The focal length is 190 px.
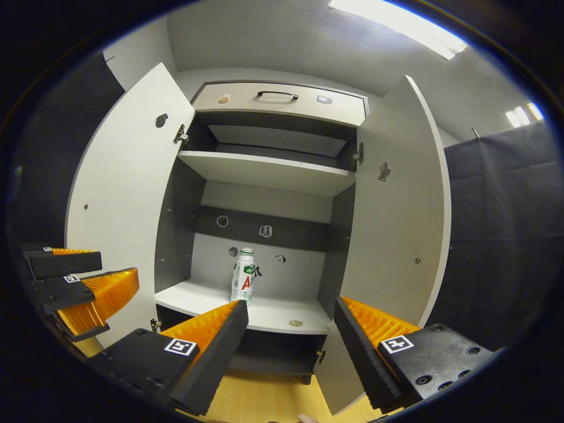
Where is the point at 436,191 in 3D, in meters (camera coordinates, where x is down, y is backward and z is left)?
(-0.027, -0.160, -0.177)

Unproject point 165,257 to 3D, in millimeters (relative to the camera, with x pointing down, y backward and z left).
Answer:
(140, -432, 325)

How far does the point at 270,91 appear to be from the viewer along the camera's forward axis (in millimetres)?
434

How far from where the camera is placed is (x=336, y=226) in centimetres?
56.5

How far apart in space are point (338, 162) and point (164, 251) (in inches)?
25.66

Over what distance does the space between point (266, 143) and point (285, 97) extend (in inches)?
9.27

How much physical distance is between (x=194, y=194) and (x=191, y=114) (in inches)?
11.68

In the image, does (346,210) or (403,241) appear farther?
(346,210)

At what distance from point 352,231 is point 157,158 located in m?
0.481

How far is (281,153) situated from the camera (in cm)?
68.7

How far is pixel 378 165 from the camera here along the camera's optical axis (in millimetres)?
316

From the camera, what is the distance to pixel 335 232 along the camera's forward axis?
552 mm

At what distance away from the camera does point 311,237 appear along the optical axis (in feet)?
2.093

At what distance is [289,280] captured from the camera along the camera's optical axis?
0.615m

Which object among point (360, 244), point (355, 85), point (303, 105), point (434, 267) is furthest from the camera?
point (355, 85)

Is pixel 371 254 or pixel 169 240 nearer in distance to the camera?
pixel 371 254

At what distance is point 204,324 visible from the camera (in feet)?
0.309

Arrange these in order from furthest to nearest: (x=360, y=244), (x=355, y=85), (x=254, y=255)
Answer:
1. (x=355, y=85)
2. (x=254, y=255)
3. (x=360, y=244)

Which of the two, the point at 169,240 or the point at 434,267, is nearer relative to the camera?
the point at 434,267

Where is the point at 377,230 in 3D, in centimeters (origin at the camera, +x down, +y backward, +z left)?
(3.6, -29.2, -16.5)

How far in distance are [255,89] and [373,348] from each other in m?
0.645

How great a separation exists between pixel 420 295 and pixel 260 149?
70.1 centimetres

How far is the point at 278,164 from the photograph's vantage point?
441 mm
